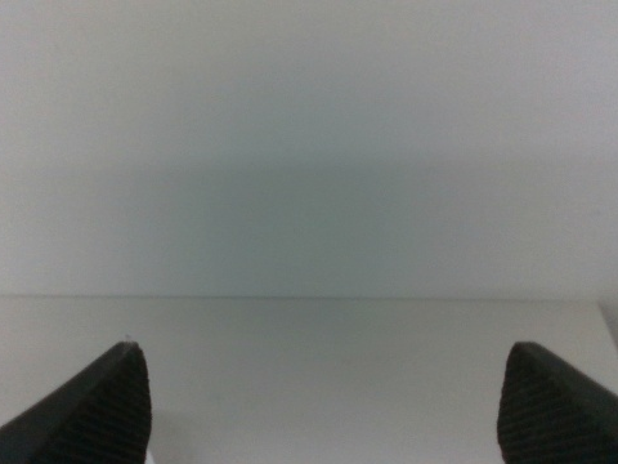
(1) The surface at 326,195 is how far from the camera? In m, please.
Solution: 0.58 m
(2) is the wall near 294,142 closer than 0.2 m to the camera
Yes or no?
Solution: no
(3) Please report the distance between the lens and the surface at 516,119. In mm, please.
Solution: 526 mm
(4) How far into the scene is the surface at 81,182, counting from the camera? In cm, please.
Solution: 60 cm
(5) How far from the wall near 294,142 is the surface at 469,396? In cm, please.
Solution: 28 cm
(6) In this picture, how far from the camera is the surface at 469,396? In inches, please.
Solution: 21 in
